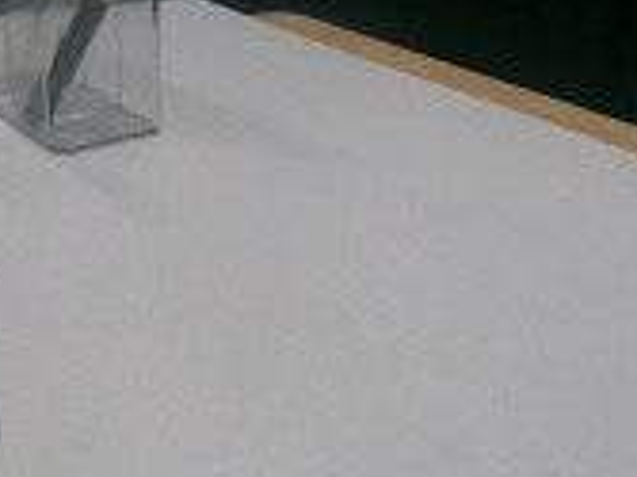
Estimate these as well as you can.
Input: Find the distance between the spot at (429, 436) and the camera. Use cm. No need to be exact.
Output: 23
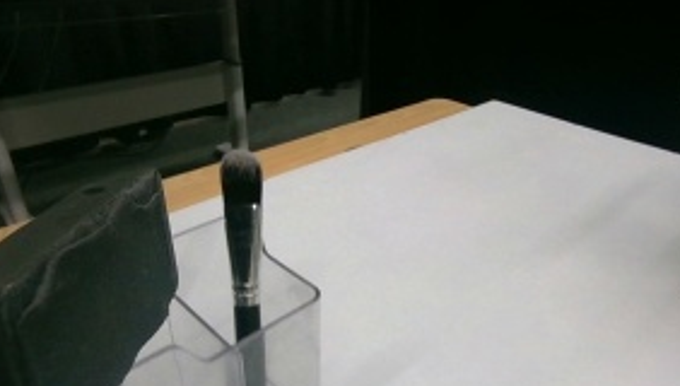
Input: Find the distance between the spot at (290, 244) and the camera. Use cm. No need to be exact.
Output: 41
